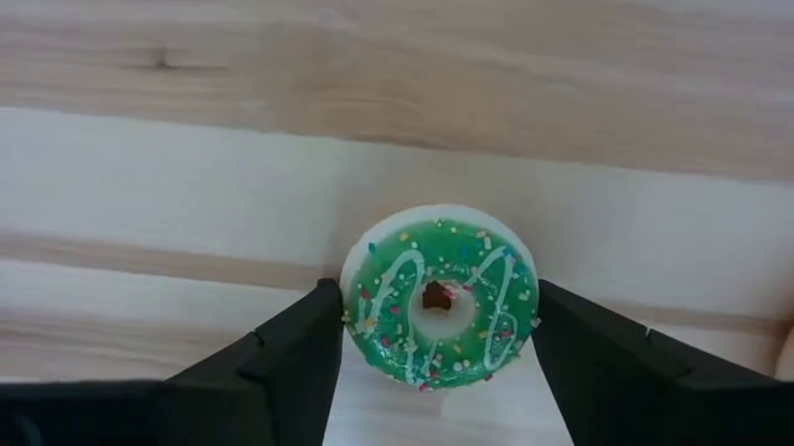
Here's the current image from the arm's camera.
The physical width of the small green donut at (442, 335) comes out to 44 mm.
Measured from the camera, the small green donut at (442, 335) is 91 mm away.
